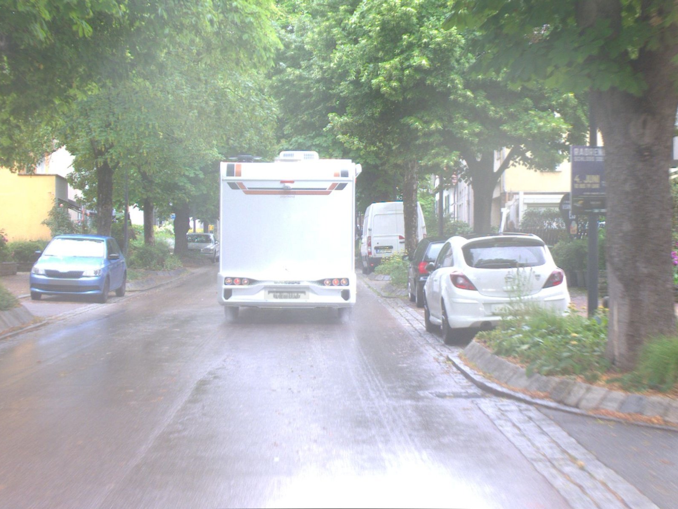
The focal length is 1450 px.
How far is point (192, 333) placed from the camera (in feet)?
69.1

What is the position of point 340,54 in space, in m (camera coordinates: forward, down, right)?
(32.36, -4.41, 0.04)

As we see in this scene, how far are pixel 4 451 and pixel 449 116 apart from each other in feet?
71.7

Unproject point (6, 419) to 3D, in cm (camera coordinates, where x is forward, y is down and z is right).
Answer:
(1178, 133, -270)

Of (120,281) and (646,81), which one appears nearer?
(646,81)

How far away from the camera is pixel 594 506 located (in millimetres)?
8073

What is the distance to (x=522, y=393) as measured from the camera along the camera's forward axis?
13231 mm

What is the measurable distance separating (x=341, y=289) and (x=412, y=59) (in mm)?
9084

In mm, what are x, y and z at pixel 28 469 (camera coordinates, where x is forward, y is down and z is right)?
(9270, 1362, -1985)

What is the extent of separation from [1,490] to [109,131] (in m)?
29.6

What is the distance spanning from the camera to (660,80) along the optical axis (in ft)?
42.7

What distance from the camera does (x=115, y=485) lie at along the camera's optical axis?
865 cm

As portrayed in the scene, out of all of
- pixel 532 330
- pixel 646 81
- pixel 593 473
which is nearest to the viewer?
pixel 593 473

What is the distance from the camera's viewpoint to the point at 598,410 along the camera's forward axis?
1205 centimetres

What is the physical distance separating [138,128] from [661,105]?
26.2 meters

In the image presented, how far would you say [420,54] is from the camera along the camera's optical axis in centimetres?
3061

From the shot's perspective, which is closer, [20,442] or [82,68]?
[20,442]

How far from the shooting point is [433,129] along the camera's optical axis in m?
30.7

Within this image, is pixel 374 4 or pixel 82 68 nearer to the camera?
pixel 82 68

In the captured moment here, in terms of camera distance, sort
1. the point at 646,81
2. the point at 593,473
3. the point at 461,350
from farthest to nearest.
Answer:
the point at 461,350, the point at 646,81, the point at 593,473

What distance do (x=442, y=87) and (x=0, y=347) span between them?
48.0 ft

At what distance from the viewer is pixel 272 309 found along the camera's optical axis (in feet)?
75.8

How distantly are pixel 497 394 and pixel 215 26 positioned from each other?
392 inches
